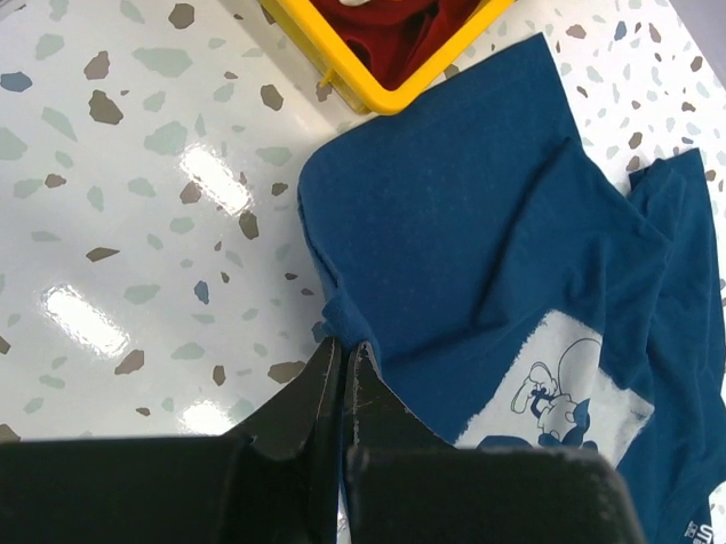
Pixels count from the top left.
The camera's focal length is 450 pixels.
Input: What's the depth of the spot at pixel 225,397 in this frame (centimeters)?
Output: approx. 30.6 centimeters
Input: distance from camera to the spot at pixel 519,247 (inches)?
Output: approx. 14.4 inches
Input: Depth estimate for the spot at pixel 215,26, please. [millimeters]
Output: approx. 306 millimeters
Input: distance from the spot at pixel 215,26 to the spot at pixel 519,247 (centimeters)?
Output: approx. 28.1 centimeters
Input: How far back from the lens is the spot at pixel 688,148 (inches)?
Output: approx. 17.4 inches
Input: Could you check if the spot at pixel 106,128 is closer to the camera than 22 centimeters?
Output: no
